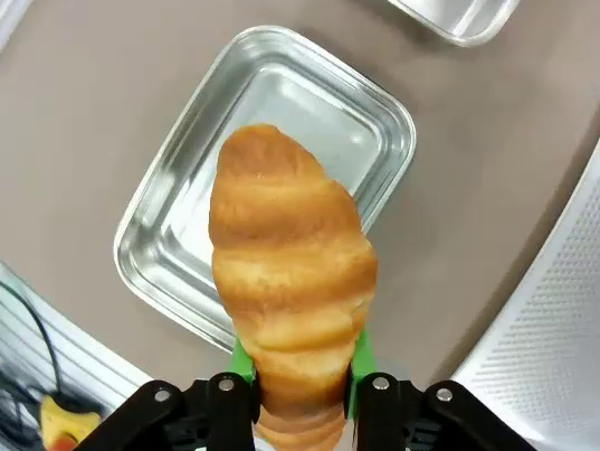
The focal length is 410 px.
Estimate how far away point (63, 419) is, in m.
0.407
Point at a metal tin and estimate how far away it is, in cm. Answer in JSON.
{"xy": [160, 241], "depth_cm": 27.6}
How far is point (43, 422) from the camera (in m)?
0.395
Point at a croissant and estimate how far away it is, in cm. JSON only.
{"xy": [294, 274], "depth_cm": 10.2}
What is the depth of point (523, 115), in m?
0.275
